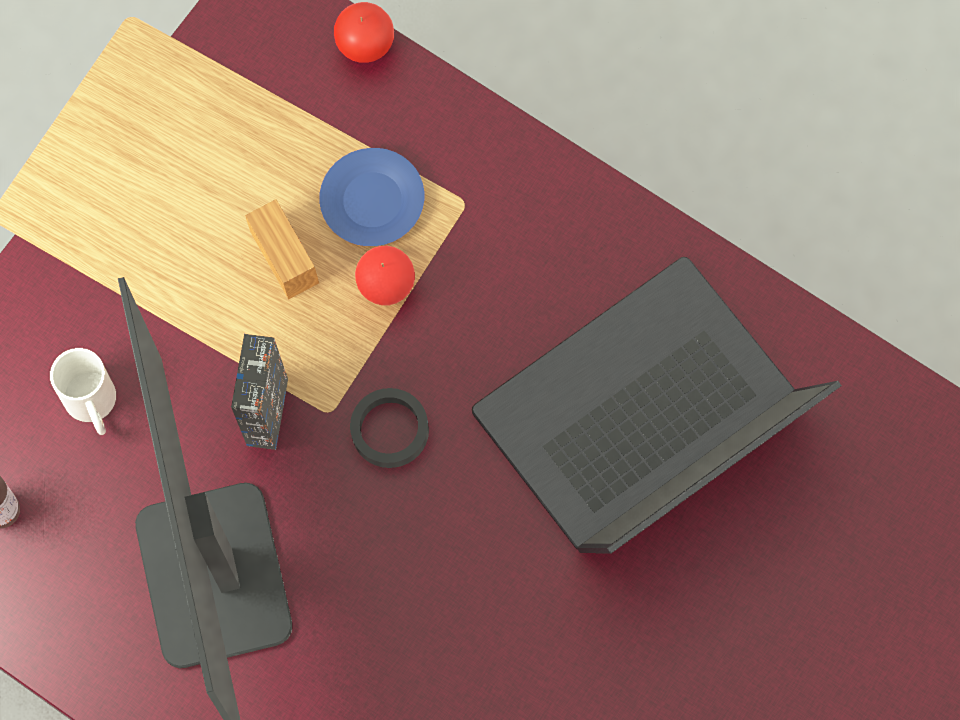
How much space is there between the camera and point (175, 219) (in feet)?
13.431

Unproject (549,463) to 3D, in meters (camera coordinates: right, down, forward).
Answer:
(0.090, 0.134, 3.956)

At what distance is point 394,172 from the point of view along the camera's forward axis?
13.425ft

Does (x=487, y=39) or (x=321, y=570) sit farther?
(x=487, y=39)

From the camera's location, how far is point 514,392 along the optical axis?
3988 millimetres

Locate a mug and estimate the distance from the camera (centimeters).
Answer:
[83, 386], 402.4 centimeters

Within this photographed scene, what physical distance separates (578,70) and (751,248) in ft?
1.354

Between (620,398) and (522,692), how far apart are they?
1.329 ft

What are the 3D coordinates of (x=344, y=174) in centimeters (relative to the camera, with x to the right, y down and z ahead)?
(-18.1, -24.8, 409.2)

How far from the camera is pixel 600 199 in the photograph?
407.8 cm

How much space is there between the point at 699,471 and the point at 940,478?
1.124ft

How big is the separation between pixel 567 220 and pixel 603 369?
8.56 inches

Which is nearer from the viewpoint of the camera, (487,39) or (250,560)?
(250,560)

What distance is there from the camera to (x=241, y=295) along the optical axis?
4057 mm

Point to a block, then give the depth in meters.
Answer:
(282,249), 4.004 meters

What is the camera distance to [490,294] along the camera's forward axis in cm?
404.3

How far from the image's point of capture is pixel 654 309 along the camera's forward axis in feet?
13.171

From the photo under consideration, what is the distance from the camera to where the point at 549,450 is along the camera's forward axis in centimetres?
396.0
